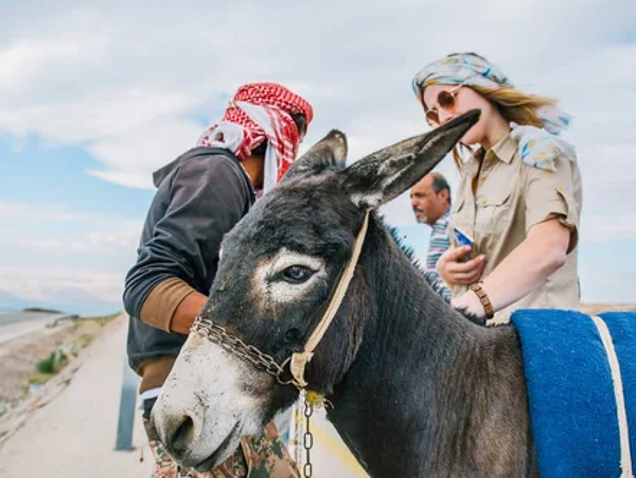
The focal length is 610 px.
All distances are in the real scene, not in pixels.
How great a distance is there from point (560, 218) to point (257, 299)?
1.73 meters

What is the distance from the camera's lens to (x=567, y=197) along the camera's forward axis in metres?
3.08

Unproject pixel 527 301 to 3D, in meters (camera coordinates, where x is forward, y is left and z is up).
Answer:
(3.40, -1.14, -0.34)

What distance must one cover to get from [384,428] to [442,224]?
13.1ft

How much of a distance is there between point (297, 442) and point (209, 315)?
3.69 ft

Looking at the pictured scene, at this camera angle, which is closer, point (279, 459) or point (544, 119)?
point (279, 459)

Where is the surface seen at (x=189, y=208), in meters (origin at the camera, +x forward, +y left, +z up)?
(2.71, 0.58, 0.14)

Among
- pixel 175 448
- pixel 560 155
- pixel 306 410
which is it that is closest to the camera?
pixel 175 448

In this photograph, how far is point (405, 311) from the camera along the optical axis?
2442 mm

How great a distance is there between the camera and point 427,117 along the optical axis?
374 cm

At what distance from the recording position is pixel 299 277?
7.18 feet

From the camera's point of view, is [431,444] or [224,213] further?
[224,213]

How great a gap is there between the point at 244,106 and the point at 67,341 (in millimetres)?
39956

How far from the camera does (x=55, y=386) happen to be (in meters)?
15.5

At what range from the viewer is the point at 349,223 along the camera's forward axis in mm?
2322

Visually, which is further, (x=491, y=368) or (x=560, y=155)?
(x=560, y=155)

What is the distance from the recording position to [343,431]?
8.14ft

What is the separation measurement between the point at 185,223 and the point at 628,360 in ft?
5.98

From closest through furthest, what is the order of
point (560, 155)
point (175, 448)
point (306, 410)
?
point (175, 448)
point (306, 410)
point (560, 155)

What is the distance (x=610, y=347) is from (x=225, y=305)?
1.43 m

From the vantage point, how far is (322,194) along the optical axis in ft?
7.66

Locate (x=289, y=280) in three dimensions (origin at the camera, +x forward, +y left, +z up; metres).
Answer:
(2.18, 0.11, -0.15)

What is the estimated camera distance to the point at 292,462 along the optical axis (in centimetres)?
292
